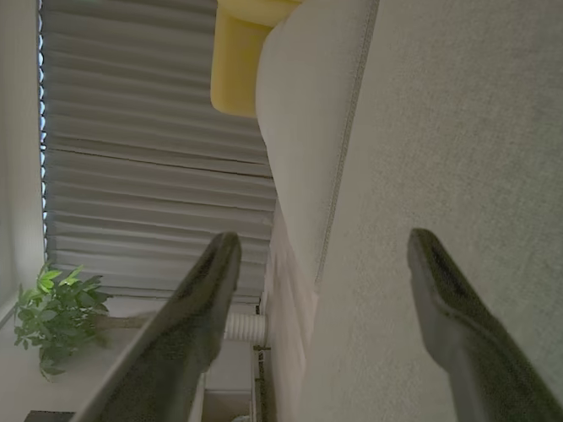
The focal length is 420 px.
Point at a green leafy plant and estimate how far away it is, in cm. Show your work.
Location: (56, 313)
Opposite edges: (23, 347), (100, 279)
Span in pixels = √((100 − 23)² + (347 − 279)²) = 103 px
Physical span ≈ 76.0 cm
Distance = focal length × physical span / span in pixels = 420 × 76.0 / 103 = 309.9 cm
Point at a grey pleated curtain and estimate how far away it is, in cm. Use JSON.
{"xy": [141, 127], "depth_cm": 352.9}
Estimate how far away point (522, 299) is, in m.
0.155
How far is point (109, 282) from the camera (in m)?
3.959
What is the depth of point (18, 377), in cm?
297.3
